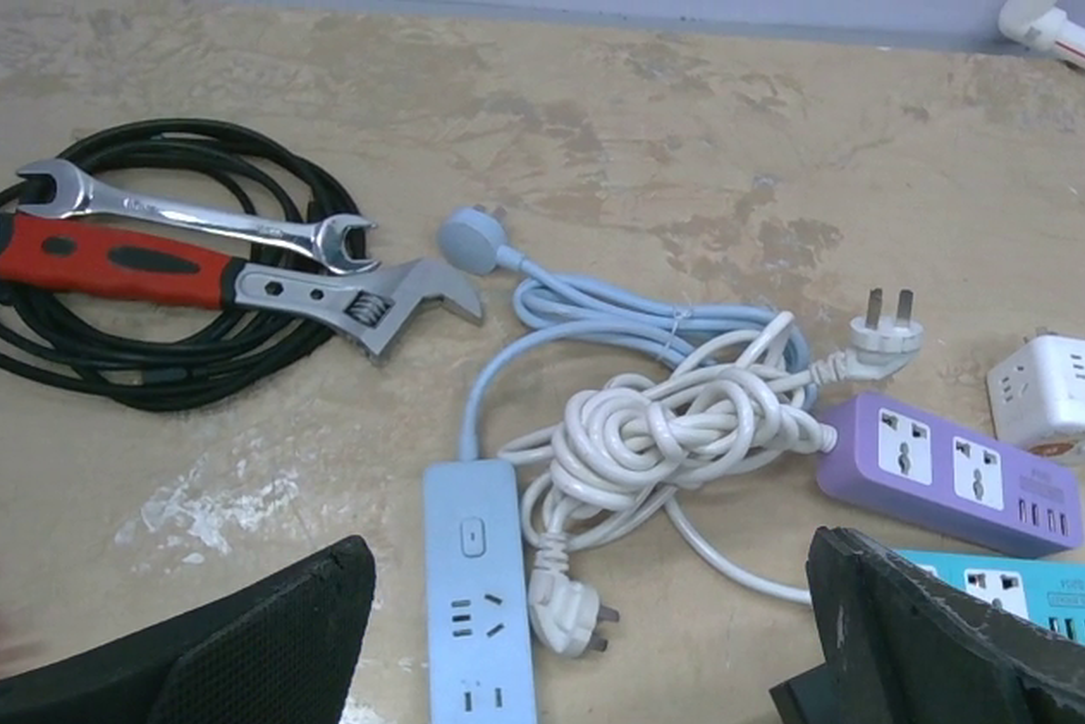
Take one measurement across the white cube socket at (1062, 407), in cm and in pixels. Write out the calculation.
Real size ~ 7.1 cm
Edges: (1046, 334), (1072, 453)
Apparent size = sqrt((1072 - 1046)**2 + (453 - 334)**2) = 122 px
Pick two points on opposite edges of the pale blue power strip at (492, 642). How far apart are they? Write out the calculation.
Real size ~ 4.4 cm
Edges: (428, 646), (531, 641)
Apparent size = sqrt((531 - 428)**2 + (646 - 641)**2) = 103 px
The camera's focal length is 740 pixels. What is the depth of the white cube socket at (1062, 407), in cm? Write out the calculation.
Distance = focal length * real size / apparent size = 740 * 7.1 / 122 = 43.1 cm
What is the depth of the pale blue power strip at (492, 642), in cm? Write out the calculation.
Distance = focal length * real size / apparent size = 740 * 4.4 / 103 = 31.6 cm
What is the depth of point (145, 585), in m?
0.327
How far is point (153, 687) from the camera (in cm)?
7.5
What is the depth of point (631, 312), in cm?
41.0
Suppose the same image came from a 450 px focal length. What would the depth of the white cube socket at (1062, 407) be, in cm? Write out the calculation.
Distance = focal length * real size / apparent size = 450 * 7.1 / 122 = 26.2 cm
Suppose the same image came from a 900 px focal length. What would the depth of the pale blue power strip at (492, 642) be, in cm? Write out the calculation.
Distance = focal length * real size / apparent size = 900 * 4.4 / 103 = 38.4 cm
